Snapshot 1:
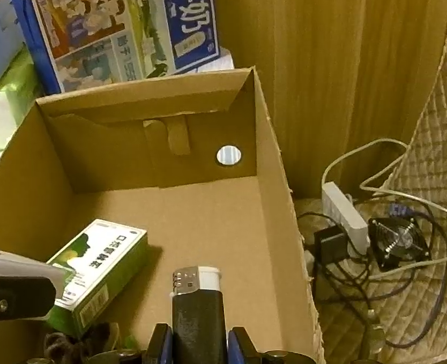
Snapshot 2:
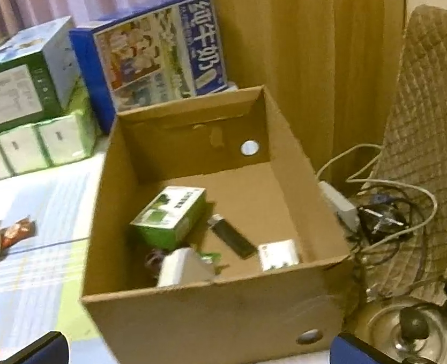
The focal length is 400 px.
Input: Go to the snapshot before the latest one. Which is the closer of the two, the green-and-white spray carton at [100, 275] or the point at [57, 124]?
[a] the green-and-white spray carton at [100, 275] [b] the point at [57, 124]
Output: [a] the green-and-white spray carton at [100, 275]
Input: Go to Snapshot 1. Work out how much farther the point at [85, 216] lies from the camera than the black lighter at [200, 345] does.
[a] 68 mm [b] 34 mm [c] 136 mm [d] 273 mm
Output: [d] 273 mm
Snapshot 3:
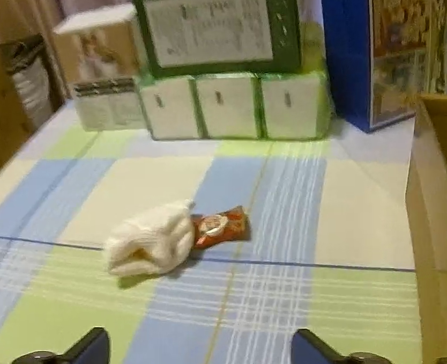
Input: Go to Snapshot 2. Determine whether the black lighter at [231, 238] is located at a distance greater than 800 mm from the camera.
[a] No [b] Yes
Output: [a] No
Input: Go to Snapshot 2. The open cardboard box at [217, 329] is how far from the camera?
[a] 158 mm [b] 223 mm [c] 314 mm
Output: [c] 314 mm
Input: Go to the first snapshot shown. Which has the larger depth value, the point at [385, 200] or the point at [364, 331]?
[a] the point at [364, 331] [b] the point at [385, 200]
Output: [b] the point at [385, 200]
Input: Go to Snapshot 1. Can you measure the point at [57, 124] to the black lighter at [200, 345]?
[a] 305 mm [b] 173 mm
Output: [a] 305 mm
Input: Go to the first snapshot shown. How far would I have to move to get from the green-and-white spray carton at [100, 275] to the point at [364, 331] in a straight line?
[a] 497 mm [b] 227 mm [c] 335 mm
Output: [a] 497 mm
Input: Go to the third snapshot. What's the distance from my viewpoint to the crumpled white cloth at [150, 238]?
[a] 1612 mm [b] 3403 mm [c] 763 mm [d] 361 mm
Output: [d] 361 mm
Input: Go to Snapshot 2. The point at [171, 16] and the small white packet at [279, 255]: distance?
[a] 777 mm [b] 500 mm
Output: [b] 500 mm
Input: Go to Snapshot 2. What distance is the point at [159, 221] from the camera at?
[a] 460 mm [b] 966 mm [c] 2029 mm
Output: [a] 460 mm
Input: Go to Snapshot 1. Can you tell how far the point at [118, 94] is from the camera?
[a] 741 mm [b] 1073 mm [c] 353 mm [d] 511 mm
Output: [c] 353 mm
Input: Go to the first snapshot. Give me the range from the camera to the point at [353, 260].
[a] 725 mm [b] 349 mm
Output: [a] 725 mm
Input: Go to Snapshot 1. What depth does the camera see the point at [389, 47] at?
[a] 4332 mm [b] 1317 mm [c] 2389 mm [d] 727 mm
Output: [d] 727 mm
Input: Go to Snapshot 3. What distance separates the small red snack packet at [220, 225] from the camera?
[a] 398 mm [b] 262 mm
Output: [a] 398 mm
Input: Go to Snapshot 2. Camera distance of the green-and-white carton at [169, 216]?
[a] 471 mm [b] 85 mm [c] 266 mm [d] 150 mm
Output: [a] 471 mm
